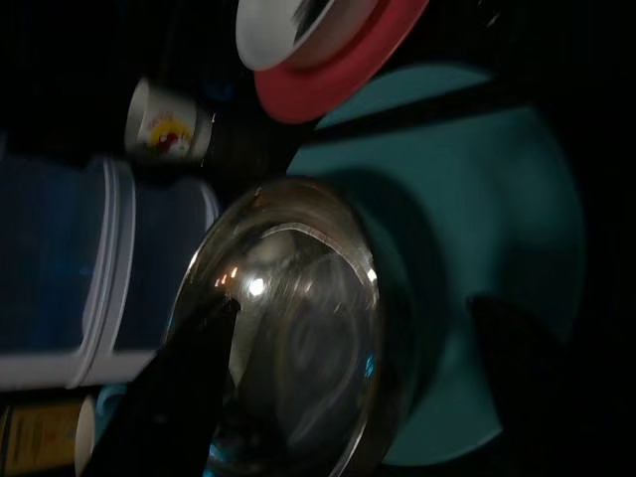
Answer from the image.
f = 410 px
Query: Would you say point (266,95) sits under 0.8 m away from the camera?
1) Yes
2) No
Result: 1
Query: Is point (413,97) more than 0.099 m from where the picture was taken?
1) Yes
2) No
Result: 1
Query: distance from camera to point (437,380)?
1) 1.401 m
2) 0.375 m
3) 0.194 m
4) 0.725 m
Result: 3
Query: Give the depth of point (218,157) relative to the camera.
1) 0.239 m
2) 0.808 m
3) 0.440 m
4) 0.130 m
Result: 3
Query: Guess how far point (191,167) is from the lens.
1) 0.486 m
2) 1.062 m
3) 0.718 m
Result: 1
